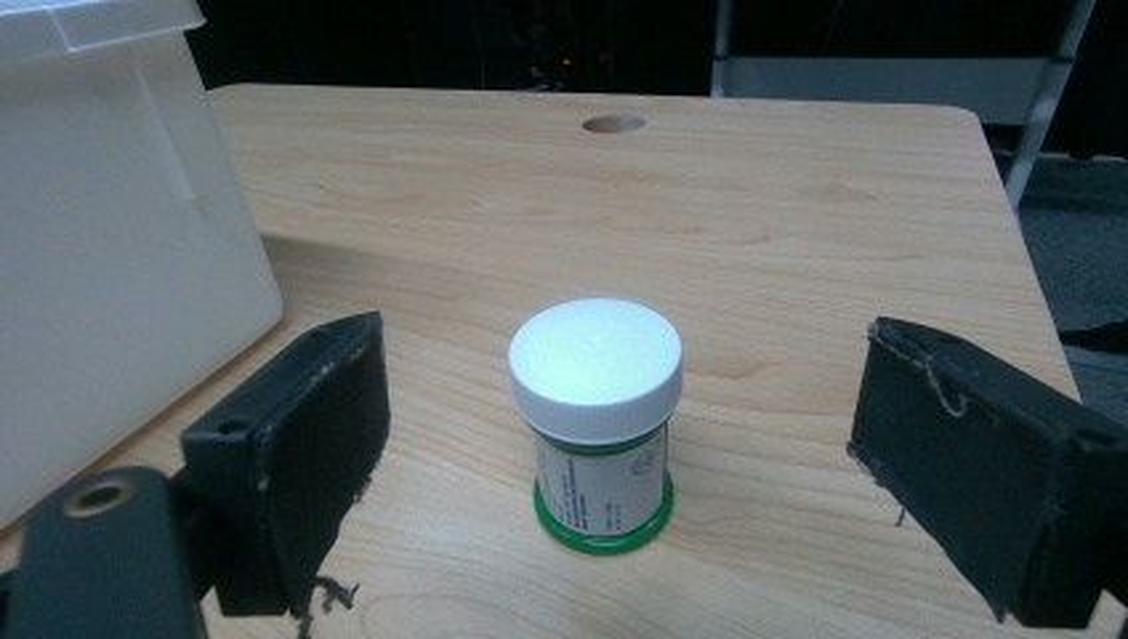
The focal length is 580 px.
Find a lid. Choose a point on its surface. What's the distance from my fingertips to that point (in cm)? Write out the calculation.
Where the fingertips would meet: at (608, 363), depth ≈ 11.2 cm
Lid: at (597, 347), depth ≈ 13.4 cm
Forward = object depth - fingertip depth = 13.4 - 11.2 = 2.2 cm
Right of the fingertips ≈ -0.1 cm
Down from the fingertips ≈ -0.2 cm
Distance = √(forward² + right² + down²) = √(2.2² + (-0.1)² + (-0.2)²) = 2.2 cm
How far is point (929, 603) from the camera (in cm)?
13.0
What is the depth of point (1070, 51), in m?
1.167
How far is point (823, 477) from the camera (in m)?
0.161
